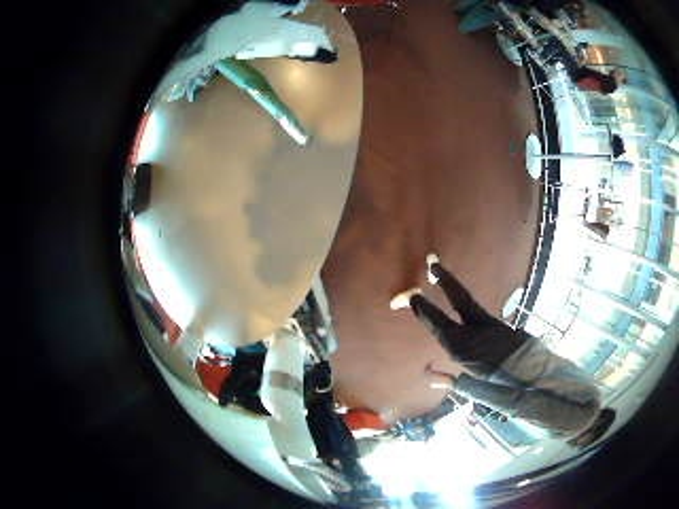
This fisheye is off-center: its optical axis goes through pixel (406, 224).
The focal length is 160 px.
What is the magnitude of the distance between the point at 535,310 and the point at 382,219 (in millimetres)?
3160

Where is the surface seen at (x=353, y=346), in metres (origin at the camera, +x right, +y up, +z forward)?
(-0.487, -1.096, 1.152)

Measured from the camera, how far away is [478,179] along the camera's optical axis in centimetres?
132.9

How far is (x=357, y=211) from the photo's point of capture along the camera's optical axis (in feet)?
3.212

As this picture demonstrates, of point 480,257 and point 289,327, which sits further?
point 480,257

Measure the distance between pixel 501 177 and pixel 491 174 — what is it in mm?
184

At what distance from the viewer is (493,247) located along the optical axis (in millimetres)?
1621

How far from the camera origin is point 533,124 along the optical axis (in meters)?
1.612

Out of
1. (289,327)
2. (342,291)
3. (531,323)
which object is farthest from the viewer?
(531,323)

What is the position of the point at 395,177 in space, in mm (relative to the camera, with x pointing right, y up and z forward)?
(-80, 311, 1024)

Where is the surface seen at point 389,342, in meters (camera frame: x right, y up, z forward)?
(-0.178, -1.143, 1.306)

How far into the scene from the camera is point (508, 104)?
134.2cm

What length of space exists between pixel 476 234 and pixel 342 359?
1.717m

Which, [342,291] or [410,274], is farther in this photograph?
[410,274]

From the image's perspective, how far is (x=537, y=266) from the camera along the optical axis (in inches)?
84.05

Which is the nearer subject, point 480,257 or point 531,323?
point 480,257

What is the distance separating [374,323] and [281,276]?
4.082 ft

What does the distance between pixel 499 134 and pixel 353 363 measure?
8.773ft

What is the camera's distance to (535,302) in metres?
2.168

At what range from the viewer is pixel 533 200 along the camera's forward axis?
1.858m

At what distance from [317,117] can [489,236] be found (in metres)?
1.703

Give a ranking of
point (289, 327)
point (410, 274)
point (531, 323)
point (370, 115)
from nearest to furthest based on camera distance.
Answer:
1. point (289, 327)
2. point (370, 115)
3. point (410, 274)
4. point (531, 323)

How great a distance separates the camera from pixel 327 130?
0.634 ft
